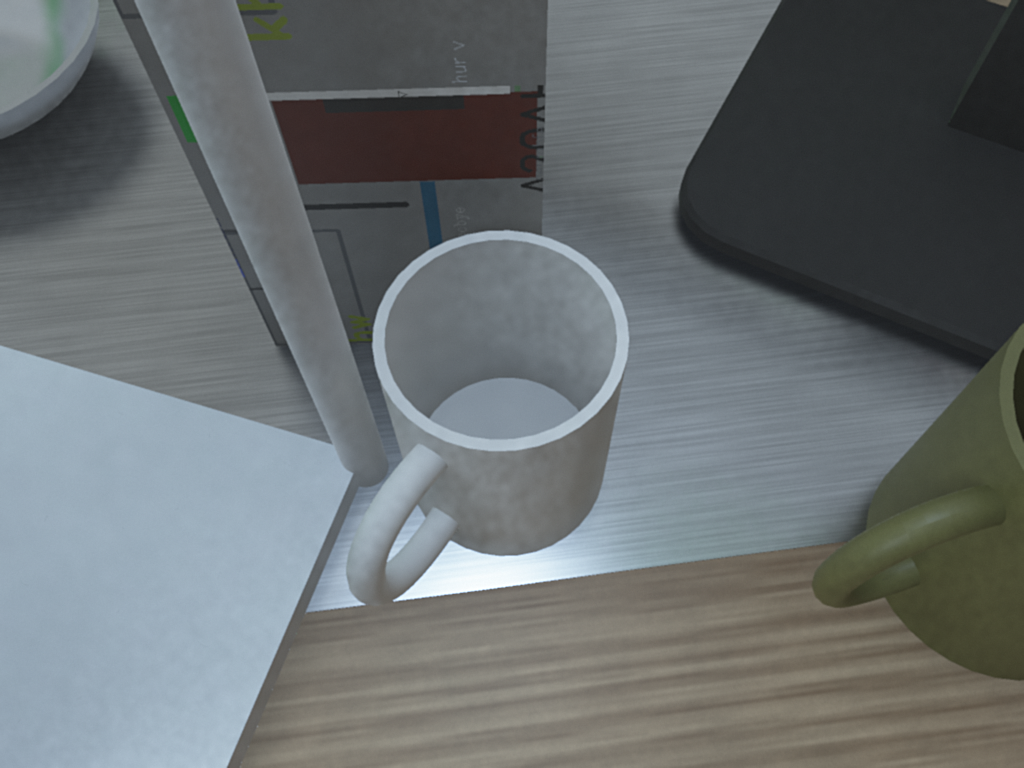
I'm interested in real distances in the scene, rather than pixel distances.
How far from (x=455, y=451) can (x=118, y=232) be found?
0.20 metres

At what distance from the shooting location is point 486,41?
21.1 cm

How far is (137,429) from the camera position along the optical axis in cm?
30.3

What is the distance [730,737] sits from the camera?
268mm

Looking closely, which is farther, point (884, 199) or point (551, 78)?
point (551, 78)

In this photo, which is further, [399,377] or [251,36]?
[399,377]

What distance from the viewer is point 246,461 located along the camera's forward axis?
0.975 feet

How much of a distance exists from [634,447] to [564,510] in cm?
4.9

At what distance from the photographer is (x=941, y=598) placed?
0.26 metres

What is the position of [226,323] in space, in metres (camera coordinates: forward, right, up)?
(0.335, -0.103, 0.022)

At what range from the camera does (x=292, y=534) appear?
0.937ft

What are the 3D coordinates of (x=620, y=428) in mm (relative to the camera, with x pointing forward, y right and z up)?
(314, 37, -15)

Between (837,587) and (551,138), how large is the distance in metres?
0.22

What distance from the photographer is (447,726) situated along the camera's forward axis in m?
0.27

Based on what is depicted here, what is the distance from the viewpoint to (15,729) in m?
0.26

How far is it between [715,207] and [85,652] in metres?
0.26

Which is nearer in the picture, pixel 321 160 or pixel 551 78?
pixel 321 160
